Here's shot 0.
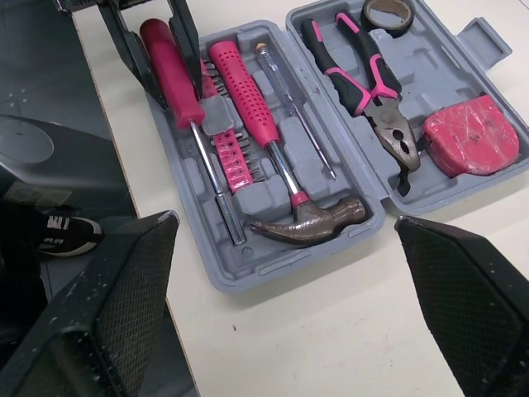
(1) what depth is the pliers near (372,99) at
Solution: approximately 25.0 centimeters
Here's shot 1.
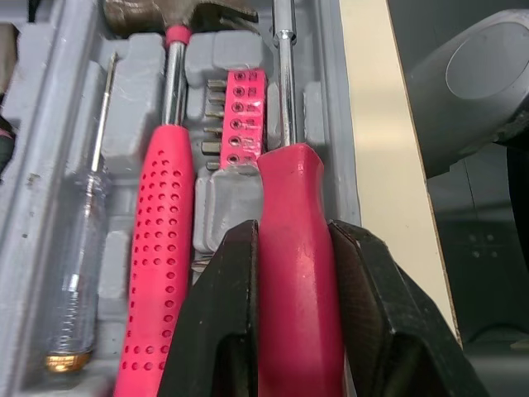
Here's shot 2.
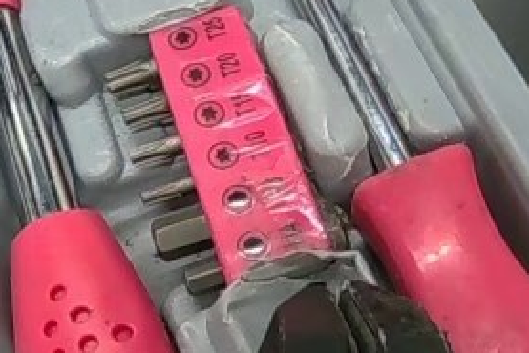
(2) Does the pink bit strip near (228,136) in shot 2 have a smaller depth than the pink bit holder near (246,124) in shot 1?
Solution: yes
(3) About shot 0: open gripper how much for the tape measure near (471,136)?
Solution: approximately 6.1 centimeters
